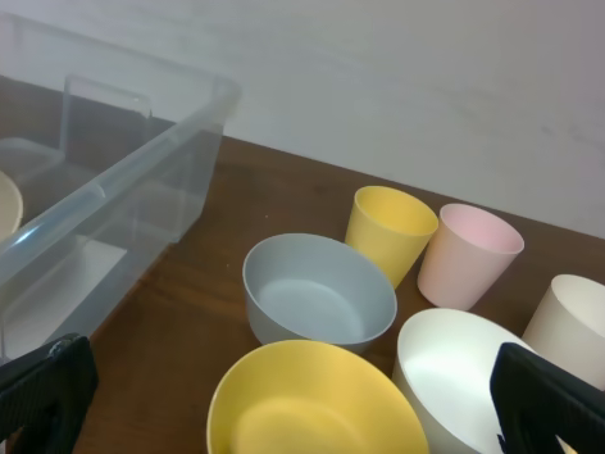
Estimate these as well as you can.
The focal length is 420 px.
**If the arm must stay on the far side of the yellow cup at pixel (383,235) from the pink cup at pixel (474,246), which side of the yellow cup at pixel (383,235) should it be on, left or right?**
left

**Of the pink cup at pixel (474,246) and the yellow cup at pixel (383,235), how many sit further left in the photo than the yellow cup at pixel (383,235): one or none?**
none

